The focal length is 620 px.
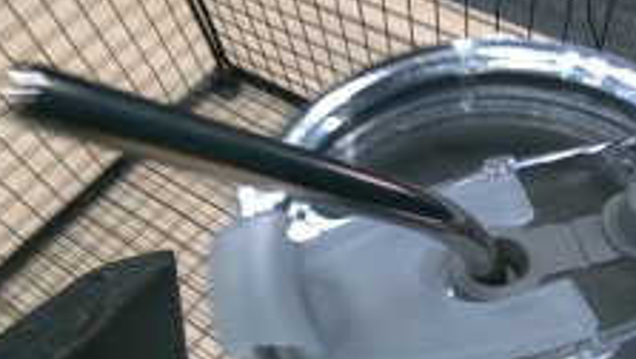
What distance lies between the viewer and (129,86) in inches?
15.50

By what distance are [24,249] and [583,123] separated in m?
0.289

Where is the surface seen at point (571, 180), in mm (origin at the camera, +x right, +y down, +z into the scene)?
(49, 0, 113)

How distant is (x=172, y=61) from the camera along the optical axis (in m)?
0.397

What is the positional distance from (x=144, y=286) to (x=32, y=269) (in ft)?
0.903

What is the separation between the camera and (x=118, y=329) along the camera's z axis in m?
0.067

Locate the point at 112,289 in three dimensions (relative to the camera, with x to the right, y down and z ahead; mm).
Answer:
(-21, 12, 70)

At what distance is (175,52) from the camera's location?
402 millimetres

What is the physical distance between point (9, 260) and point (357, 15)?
230mm

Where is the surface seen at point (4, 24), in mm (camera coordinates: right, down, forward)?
(-197, -99, 449)

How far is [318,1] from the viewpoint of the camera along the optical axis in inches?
15.86

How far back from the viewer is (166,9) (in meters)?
0.428

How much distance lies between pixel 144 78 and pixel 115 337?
13.66 inches

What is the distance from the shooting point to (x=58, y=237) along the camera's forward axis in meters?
0.331

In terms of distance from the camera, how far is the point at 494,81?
4.78 inches

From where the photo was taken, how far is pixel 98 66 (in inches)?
16.08
